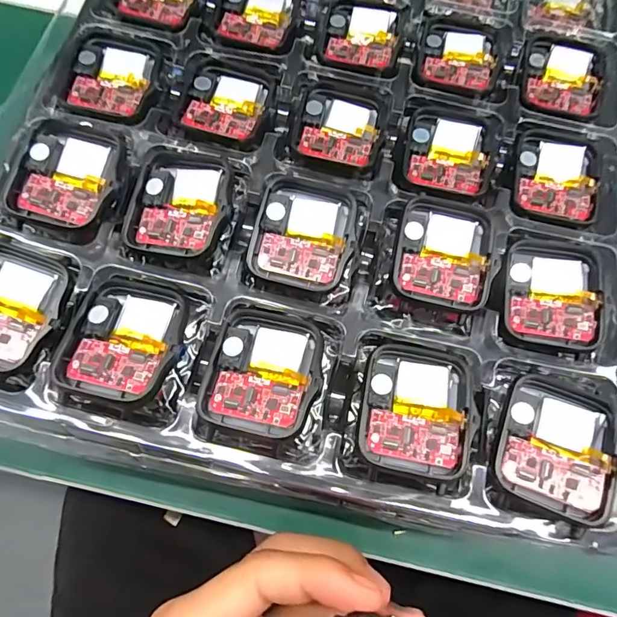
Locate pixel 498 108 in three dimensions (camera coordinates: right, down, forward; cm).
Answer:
(8.5, -9.0, 20.1)

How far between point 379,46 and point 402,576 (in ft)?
1.645

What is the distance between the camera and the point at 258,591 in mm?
160

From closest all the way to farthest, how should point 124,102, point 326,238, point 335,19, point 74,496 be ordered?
point 326,238
point 124,102
point 335,19
point 74,496

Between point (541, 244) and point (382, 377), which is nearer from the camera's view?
point (382, 377)

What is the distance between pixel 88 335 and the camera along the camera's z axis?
15.7cm

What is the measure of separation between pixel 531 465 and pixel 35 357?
0.171 meters

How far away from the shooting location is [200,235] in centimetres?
17.0

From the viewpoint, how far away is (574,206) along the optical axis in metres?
0.189

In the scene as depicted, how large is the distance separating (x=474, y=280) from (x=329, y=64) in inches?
4.76

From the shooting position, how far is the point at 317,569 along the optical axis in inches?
6.20

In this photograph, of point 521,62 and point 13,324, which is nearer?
point 13,324

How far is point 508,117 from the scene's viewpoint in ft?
0.653

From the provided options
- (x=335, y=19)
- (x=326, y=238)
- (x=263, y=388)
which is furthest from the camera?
(x=335, y=19)

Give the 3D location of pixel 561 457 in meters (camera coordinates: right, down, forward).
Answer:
(0.083, 0.049, 0.147)

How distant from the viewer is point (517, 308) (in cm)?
17.3

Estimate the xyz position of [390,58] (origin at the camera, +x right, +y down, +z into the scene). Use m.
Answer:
(0.038, -0.116, 0.207)

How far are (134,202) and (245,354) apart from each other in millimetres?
75

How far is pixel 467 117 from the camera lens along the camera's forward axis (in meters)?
0.199

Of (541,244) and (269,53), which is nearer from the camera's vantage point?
(541,244)

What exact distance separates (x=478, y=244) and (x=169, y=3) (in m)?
0.183

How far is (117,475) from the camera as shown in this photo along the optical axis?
22.9 cm
